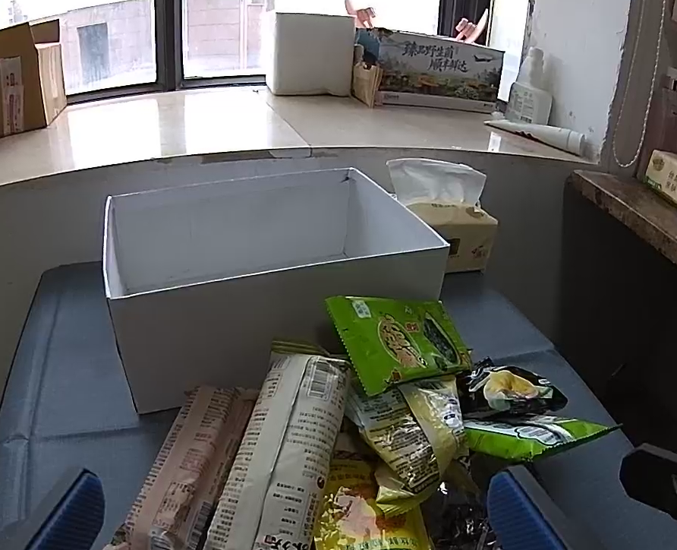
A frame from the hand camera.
- the surface at (199, 87) compared to the surface at (49, 151), nearer: The surface at (49, 151)
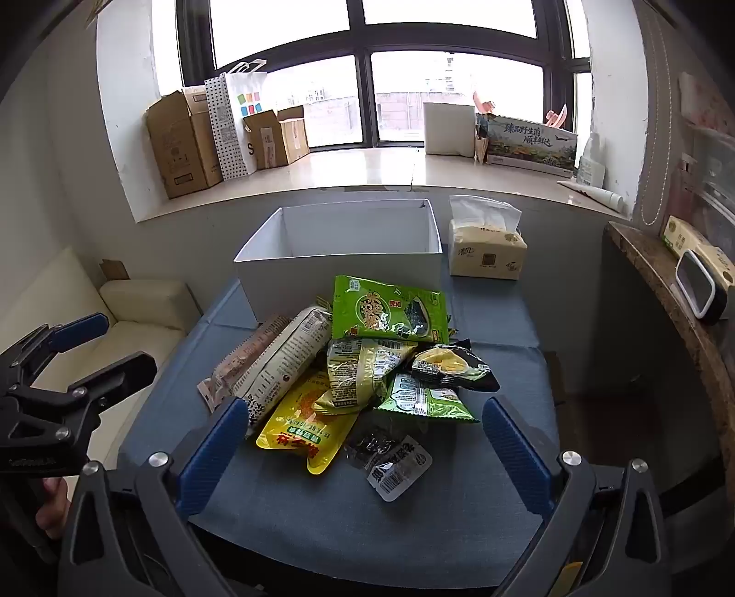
- the surface at (279, 165) compared to the surface at (241, 296), nearer: The surface at (241, 296)
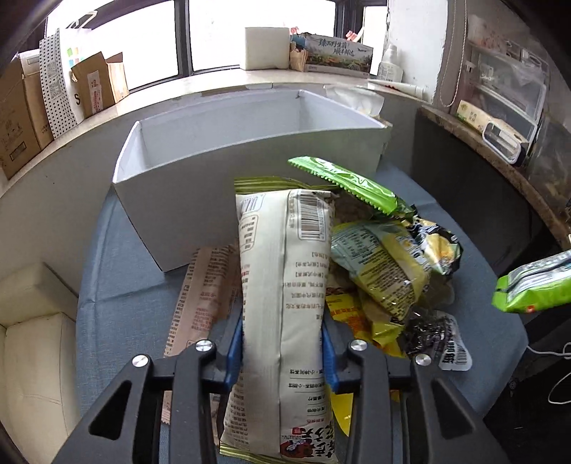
- the surface at (404, 314) compared to the surface at (145, 373), nearer: The surface at (145, 373)
